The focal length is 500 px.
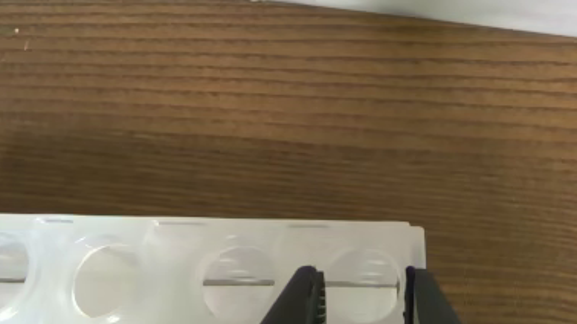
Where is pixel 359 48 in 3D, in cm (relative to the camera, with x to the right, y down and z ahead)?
(3.8, -5.9, 25.7)

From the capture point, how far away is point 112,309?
0.125m

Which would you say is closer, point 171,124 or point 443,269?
point 443,269

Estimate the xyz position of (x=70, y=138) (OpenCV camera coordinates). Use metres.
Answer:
(-0.100, -0.011, 0.251)

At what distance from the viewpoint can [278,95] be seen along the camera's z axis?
0.249m

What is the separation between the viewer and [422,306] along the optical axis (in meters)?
0.082

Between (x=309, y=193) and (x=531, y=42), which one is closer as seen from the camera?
(x=309, y=193)

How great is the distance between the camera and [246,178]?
0.234 metres

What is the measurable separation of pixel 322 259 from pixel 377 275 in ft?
0.046

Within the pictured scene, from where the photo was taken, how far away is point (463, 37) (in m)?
0.254

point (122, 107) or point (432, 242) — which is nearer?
point (432, 242)

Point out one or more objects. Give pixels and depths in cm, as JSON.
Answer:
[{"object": "rack", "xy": [153, 233], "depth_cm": 13.0}]

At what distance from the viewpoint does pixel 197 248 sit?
12.7cm

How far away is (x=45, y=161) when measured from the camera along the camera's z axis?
248mm

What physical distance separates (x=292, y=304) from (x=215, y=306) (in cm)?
4.3

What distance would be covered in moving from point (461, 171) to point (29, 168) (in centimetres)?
19.8

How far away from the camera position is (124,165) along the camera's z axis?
0.243 metres
